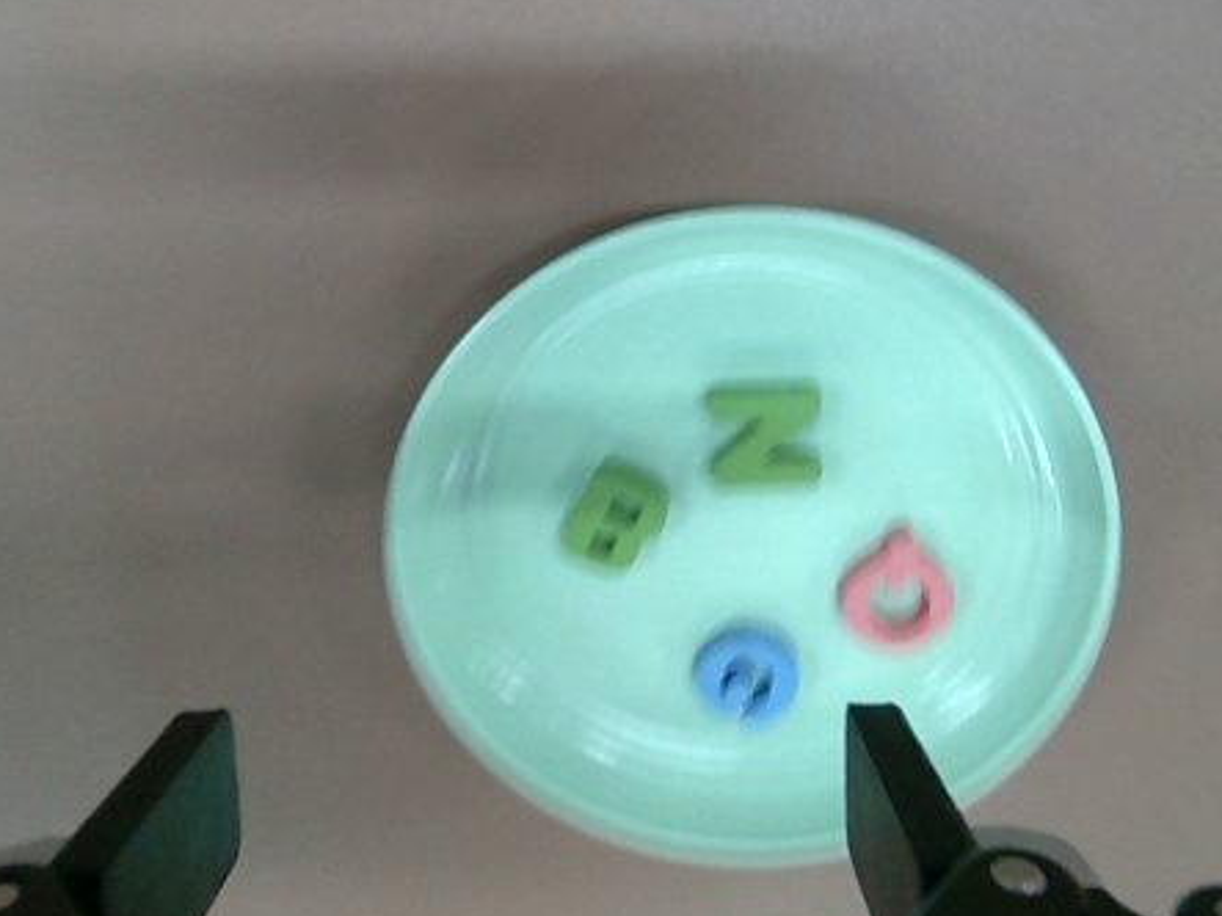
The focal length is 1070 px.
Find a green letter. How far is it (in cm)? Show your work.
Position in the image: (759, 456)
Edge pixels: (764, 384), (764, 484)
Span in the image = 484 − 384 = 100 px
Actual span ≈ 2.9 cm
Distance from the camera = focal length × actual span ÷ span in the image = 1070 × 2.9 ÷ 100 = 31.0 cm
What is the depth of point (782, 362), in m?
0.297
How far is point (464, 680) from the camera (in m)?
0.315
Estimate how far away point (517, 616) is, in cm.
32.4
